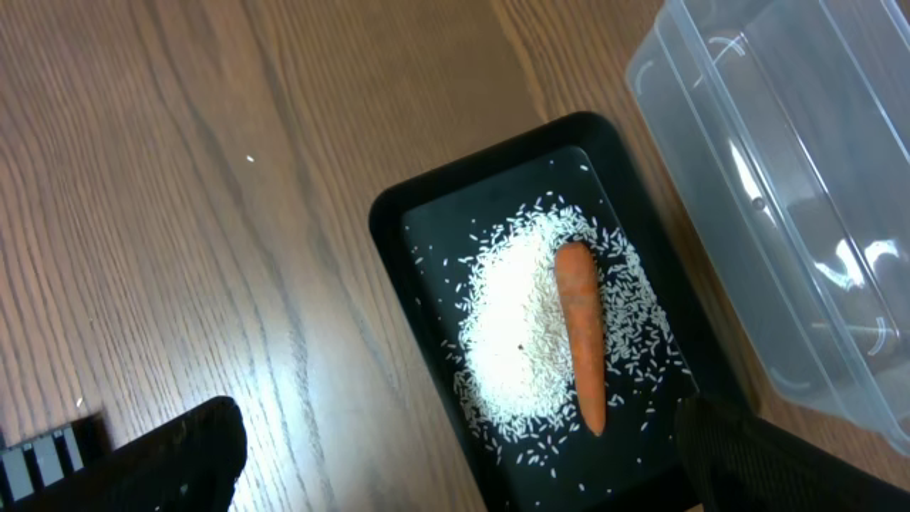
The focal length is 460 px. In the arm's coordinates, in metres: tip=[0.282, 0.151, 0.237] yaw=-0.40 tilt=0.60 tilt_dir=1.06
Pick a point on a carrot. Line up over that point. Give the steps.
Carrot: at (576, 269)
Spot straight below the gripper: (431, 350)
Offset right in the image ≈ 0.100 m
Offset up in the image ≈ 0.058 m
Image right, in the arm's axes = (cos(yaw), sin(yaw)) = (cos(-0.40), sin(-0.40)) = (0.921, -0.389)
Image up, in the arm's axes = (-sin(yaw), cos(yaw)) = (0.389, 0.921)
Move = offset right × image right + offset up × image up = 0.100 × (0.921, -0.389) + 0.058 × (0.389, 0.921) = (0.115, 0.015) m
Target = tip + move = (0.282, 0.151) + (0.115, 0.015) = (0.397, 0.166) m
Distance to move = √(0.115² + 0.015²) = 0.116 m
Lined up before the move (within 0.02 m)? 0.116 ≥ 0.02, so no
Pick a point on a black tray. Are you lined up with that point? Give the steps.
Black tray: at (459, 198)
Spot straight below the gripper: (431, 350)
Offset right in the image ≈ 0.020 m
Offset up in the image ≈ 0.114 m
Image right, in the arm's axes = (cos(yaw), sin(yaw)) = (cos(-0.40), sin(-0.40)) = (0.921, -0.389)
Image up, in the arm's axes = (-sin(yaw), cos(yaw)) = (0.389, 0.921)
Move = offset right × image right + offset up × image up = 0.020 × (0.921, -0.389) + 0.114 × (0.389, 0.921) = (0.063, 0.097) m
Target = tip + move = (0.282, 0.151) + (0.063, 0.097) = (0.345, 0.248) m
Distance to move = √(0.063² + 0.097²) = 0.116 m
Lined up (within 0.02 m)? 0.116 ≥ 0.02, so no
